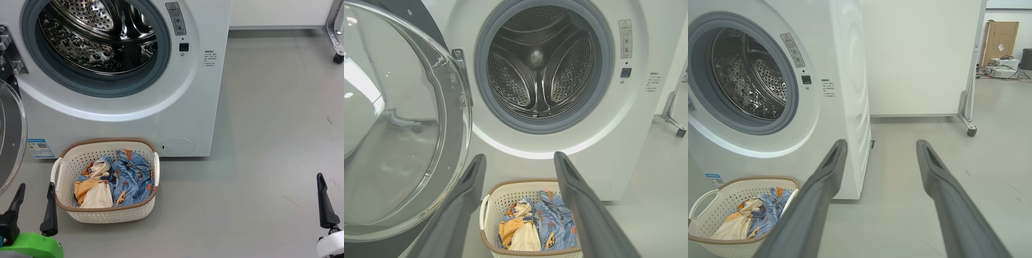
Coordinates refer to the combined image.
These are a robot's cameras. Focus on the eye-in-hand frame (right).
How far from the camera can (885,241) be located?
517mm

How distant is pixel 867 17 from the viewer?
0.936m

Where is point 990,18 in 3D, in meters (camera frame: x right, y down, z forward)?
(1.860, -1.584, 2.428)

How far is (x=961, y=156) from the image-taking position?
0.838 m

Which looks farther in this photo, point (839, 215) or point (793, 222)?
point (839, 215)

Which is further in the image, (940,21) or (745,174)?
(940,21)

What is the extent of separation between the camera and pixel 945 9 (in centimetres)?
86.0

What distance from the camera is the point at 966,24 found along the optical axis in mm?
873

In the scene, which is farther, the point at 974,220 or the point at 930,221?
the point at 930,221

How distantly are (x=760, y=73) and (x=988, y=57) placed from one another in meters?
3.053

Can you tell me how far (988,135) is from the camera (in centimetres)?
98.7

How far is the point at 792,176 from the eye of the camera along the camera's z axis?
0.616 metres

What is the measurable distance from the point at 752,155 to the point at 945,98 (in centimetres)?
102.9

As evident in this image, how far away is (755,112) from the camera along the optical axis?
67.3cm

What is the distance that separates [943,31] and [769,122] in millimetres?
918

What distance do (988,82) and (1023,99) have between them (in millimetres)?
578

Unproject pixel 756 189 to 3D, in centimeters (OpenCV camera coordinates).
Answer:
(-36.2, 21.3, 63.3)
